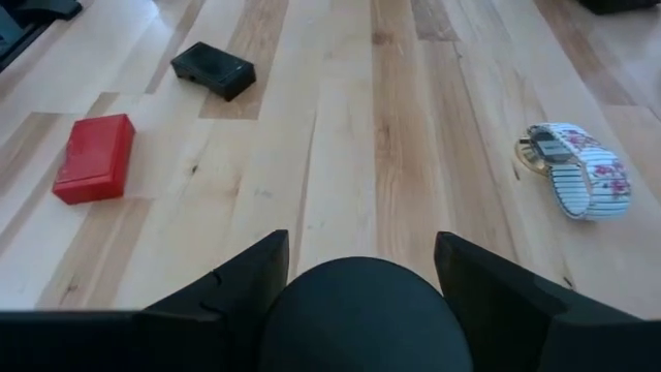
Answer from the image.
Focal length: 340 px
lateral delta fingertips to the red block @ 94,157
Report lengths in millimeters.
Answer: Left: 161 millimeters
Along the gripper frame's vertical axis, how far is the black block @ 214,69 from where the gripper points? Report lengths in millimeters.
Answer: Up: 52 millimeters
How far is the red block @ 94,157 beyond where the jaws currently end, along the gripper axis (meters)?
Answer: 0.108 meters
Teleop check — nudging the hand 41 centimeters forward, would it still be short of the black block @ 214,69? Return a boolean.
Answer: False
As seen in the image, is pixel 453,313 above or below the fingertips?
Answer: Below
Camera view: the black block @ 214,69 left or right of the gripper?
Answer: Left
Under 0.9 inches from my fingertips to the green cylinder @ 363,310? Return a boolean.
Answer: False
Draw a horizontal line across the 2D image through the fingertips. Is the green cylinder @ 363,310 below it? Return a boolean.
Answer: True
